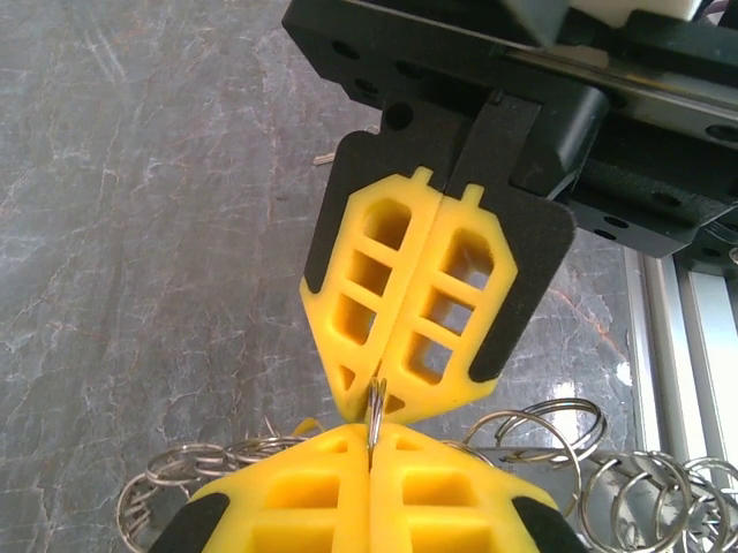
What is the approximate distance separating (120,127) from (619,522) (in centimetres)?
41.2

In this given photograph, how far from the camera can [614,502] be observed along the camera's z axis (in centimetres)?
20.9

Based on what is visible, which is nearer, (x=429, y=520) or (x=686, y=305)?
(x=429, y=520)

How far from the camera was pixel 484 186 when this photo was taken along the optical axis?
86 mm

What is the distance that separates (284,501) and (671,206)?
0.343ft

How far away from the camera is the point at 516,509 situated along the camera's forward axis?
6.0cm

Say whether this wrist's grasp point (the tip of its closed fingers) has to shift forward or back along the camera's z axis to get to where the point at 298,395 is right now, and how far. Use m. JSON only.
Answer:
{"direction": "forward", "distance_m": 0.148}

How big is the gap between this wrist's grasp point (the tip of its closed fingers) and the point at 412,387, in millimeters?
16

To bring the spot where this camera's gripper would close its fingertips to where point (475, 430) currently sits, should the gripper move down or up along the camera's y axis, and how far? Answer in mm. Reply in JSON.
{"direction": "down", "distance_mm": 42}

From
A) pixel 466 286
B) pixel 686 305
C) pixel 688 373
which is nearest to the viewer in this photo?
pixel 466 286

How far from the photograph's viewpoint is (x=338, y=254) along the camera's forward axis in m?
0.103

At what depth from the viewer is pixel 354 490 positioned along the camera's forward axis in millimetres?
66

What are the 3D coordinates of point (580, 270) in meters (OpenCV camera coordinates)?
(0.138, -0.005, 0.287)

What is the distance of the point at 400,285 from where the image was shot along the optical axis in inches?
3.83

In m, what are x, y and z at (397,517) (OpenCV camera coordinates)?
(0.004, 0.031, 0.059)

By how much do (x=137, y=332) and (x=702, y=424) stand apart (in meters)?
0.313

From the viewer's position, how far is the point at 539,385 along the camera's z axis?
0.246 m

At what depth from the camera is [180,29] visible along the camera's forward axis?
429 mm

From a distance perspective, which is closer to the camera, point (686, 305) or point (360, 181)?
point (360, 181)

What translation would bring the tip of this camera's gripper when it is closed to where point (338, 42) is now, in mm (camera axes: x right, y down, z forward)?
(-7, -86, 4)

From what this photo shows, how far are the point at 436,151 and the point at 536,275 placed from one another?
0.031 meters

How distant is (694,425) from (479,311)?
22.3cm

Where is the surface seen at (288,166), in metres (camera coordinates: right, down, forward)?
(-0.055, -0.082, 0.333)

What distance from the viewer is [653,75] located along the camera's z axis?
0.265 ft

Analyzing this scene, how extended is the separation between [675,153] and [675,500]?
0.631ft

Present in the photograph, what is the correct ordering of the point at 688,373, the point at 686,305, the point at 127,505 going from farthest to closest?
the point at 686,305, the point at 688,373, the point at 127,505
